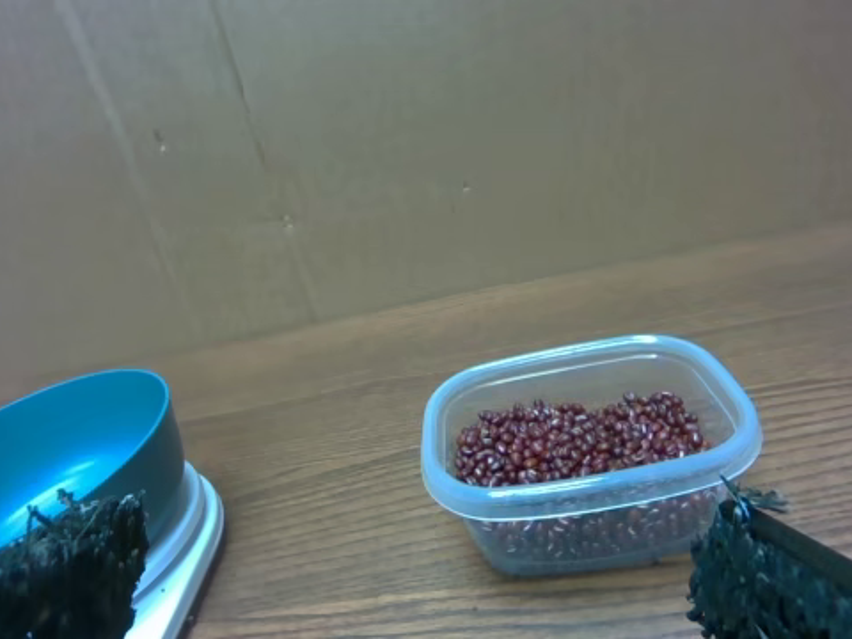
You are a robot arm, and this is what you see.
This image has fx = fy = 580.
so is the blue scoop left of the tool tip or what
Answer yes or no.
=> yes
What's the z-distance of the blue scoop from the camera (centimeters)? No need to be exact.
=> 39 centimeters
